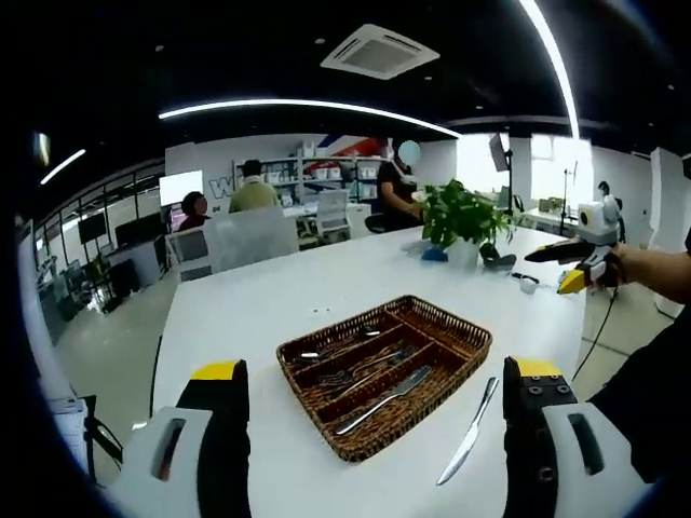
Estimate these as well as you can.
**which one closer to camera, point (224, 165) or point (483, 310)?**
point (483, 310)

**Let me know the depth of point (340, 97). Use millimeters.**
3356

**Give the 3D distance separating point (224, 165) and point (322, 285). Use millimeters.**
5123

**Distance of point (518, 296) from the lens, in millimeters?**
605

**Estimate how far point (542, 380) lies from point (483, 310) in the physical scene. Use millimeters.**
558

